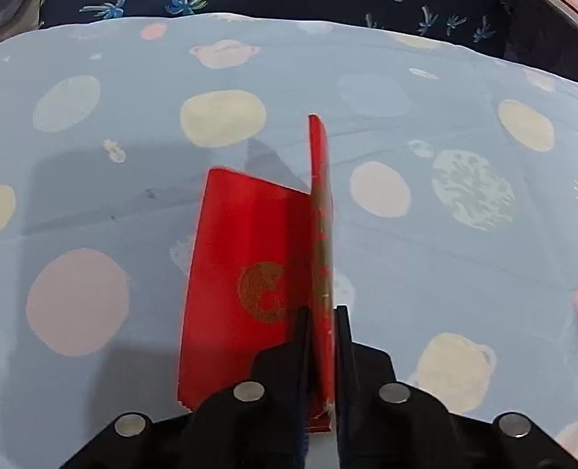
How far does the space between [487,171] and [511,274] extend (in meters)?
0.063

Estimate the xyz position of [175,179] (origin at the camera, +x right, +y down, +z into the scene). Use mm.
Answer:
(-52, -25, 172)

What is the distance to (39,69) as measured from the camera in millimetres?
213

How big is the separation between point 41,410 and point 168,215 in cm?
9.9

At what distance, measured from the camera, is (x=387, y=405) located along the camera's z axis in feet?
0.242

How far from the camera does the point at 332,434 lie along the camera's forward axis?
0.120m

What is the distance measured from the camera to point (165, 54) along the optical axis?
0.730 feet

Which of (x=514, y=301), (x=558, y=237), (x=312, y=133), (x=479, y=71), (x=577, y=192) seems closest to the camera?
(x=312, y=133)

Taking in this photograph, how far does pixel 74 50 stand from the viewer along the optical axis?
22.5 centimetres

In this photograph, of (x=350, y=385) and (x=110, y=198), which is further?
(x=110, y=198)

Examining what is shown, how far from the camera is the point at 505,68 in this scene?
26.0 cm

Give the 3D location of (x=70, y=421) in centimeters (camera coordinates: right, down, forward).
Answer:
(-8.2, 7.0, 11.5)

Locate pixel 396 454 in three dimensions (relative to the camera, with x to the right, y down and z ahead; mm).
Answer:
(20, 44, 65)

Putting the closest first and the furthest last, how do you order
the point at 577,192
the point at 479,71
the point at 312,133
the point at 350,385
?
the point at 350,385
the point at 312,133
the point at 577,192
the point at 479,71

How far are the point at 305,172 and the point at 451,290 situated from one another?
85mm

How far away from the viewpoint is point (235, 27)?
241mm

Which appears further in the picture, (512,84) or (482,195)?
(512,84)

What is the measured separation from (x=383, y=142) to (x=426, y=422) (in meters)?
0.153

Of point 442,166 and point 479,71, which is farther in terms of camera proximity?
point 479,71

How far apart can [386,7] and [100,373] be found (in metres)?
0.491

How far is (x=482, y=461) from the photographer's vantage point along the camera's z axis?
6.1 centimetres

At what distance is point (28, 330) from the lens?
5.10 inches

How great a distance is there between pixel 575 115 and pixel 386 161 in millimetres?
204
